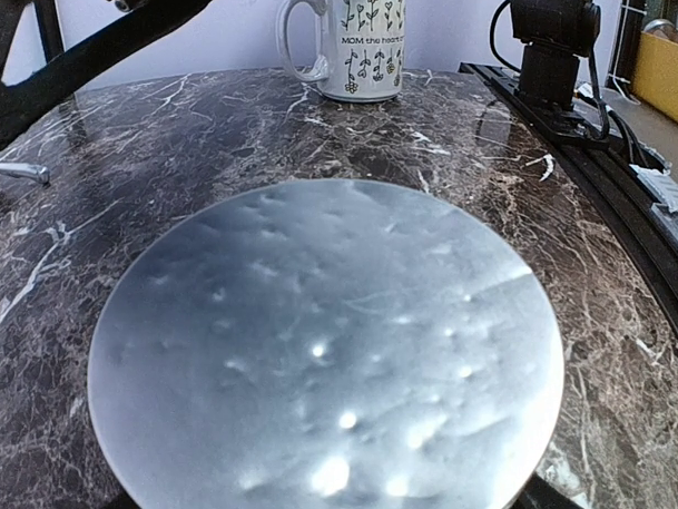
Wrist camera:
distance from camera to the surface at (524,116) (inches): 13.4
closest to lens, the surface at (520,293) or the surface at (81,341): surface at (520,293)
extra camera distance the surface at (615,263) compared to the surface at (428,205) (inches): 3.5
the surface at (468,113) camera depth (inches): 13.2
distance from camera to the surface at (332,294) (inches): 2.6
